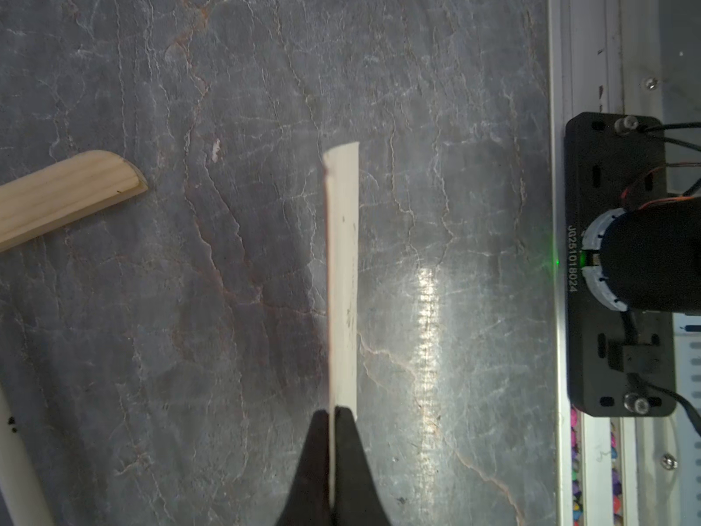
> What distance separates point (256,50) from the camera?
0.193 m.
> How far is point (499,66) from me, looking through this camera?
0.220 m.
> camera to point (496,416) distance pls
0.207 m.
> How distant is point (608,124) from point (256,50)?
0.253 m.
